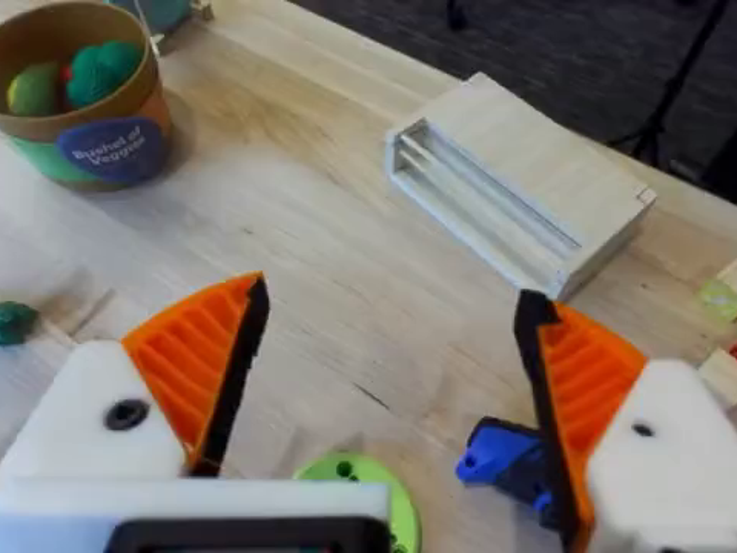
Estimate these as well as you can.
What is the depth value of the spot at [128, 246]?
46.1 cm.

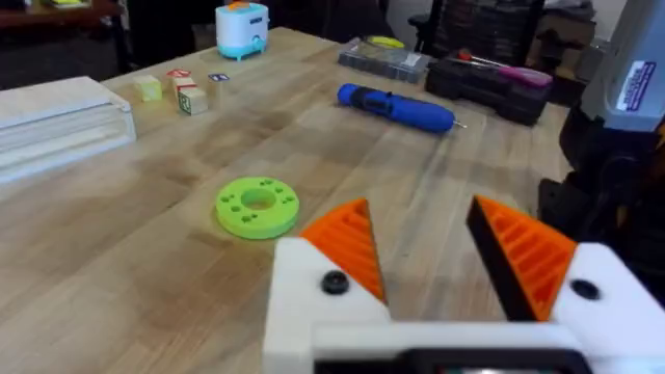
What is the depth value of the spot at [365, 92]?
66.0 cm.

